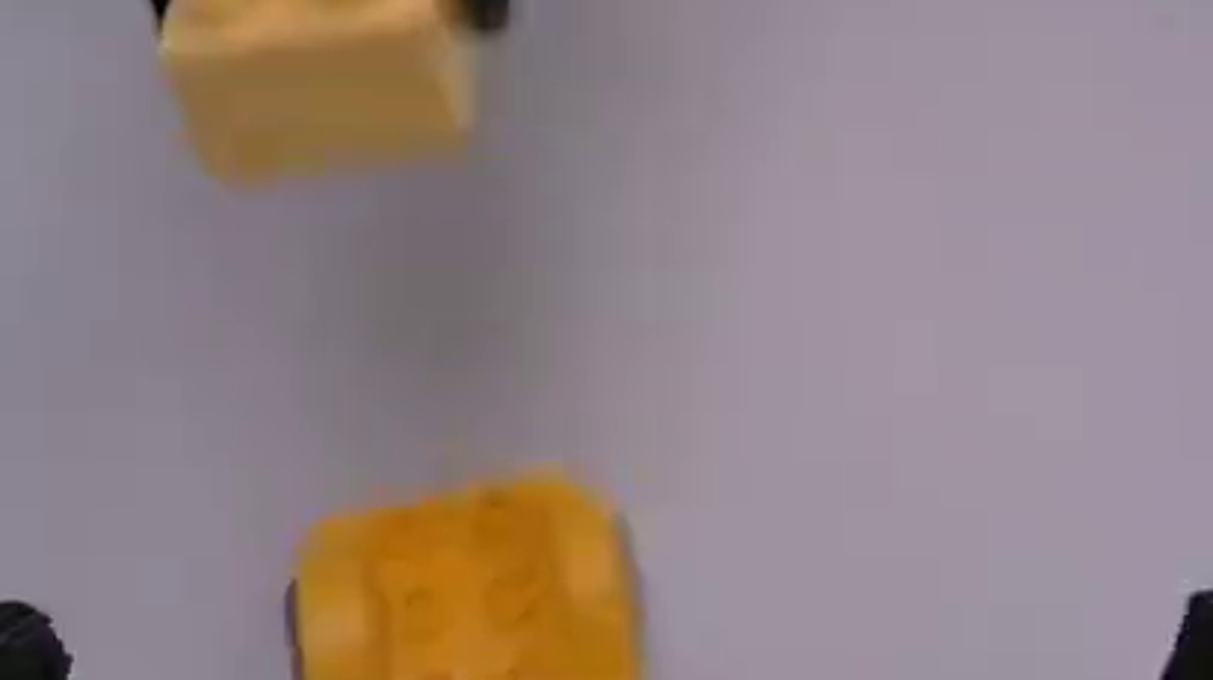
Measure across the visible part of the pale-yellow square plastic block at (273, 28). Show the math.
Actual span ≈ 3.2 cm
Edge pixels: (162, 47), (451, 0)
Span in the image = √((451 - 162)² + (47 - 0)²) = 293 px
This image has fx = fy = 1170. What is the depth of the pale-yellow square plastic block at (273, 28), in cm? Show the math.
Depth = focal length · actual span / span in the image = 1170 · 3.2 / 293 = 12.8 cm
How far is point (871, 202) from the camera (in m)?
0.296
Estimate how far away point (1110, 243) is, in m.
0.291
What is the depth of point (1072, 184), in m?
0.304
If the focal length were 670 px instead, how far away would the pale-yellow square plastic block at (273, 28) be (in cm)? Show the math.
Depth = focal length · actual span / span in the image = 670 · 3.2 / 293 = 7.3 cm
